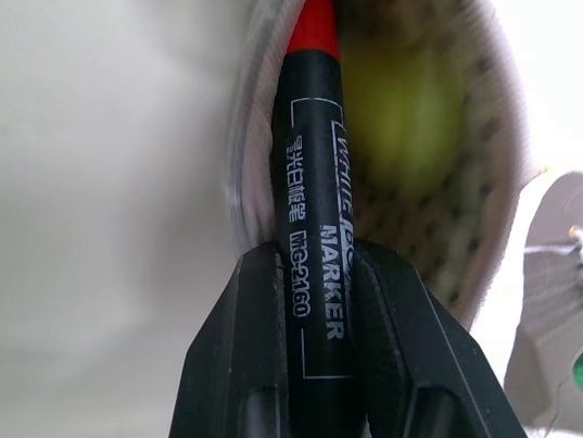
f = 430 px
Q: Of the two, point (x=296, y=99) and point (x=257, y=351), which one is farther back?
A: point (x=296, y=99)
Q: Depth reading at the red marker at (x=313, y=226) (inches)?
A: 3.4
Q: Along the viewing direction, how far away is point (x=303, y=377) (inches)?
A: 3.0
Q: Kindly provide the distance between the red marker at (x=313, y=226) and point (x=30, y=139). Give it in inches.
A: 3.7
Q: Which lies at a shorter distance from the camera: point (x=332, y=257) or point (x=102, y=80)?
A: point (x=332, y=257)
